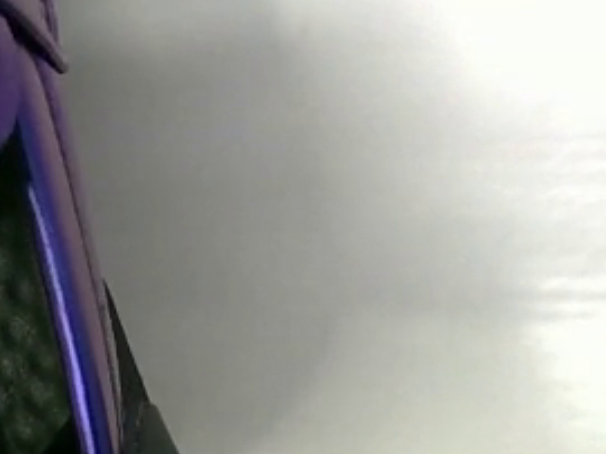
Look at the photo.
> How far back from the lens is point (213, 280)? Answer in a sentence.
Looking through the camera, point (213, 280) is about 9.0 in away.
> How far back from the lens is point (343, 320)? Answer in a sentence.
Looking through the camera, point (343, 320) is about 8.9 in away.
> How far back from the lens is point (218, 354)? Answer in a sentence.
Looking through the camera, point (218, 354) is about 9.1 in away.
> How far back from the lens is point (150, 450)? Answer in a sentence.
Looking through the camera, point (150, 450) is about 4.5 in away.
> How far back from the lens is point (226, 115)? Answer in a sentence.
Looking through the camera, point (226, 115) is about 8.7 in away.
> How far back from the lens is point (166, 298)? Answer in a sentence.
Looking through the camera, point (166, 298) is about 9.1 in away.
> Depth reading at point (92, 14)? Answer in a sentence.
The camera is separated from point (92, 14) by 8.6 in.
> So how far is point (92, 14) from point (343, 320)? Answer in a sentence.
Point (92, 14) and point (343, 320) sit about 3.9 in from each other.
